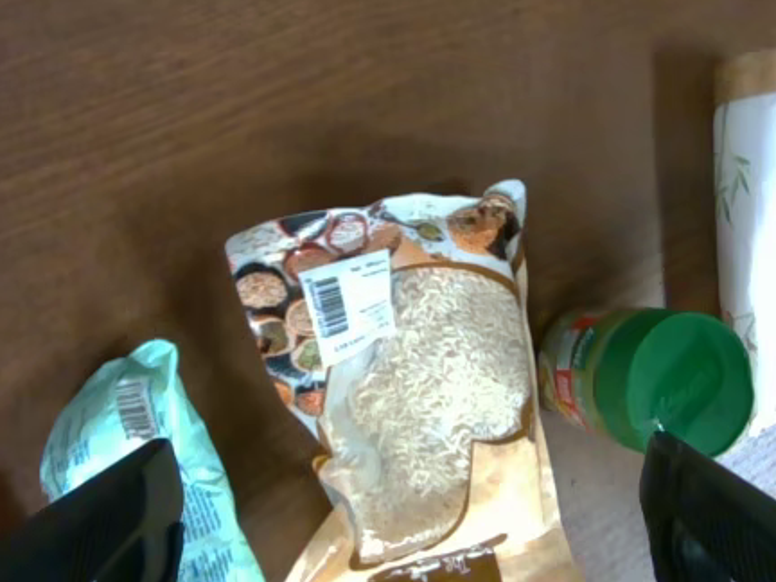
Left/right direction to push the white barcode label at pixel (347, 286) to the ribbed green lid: right.
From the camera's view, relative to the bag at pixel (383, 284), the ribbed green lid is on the right.
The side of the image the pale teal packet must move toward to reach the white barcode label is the right.
